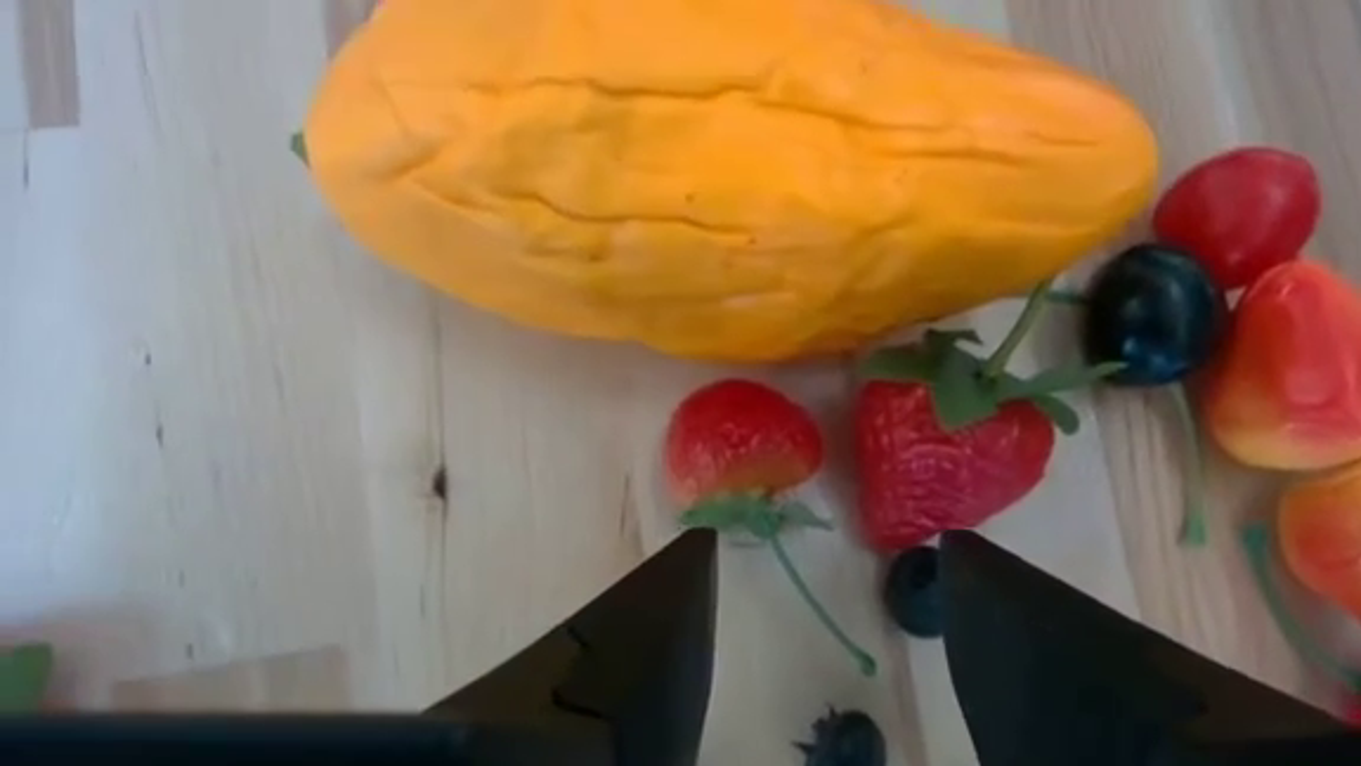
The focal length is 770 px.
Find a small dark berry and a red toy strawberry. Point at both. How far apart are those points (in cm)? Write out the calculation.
Small dark berry: pixel (847, 748), depth: about 12.3 cm
Red toy strawberry: pixel (958, 424), depth: about 11.5 cm
Offset in the image plane: about 5.4 cm
Depth offset = 12.3 - 11.5 = 0.8 cm
Distance = sqrt(offset in the image plane^2 + depth offset^2) = sqrt(5.4^2 + 0.8^2) = 5.5 cm
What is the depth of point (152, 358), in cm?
13.4
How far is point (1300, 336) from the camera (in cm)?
12.5
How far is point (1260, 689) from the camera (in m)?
0.063
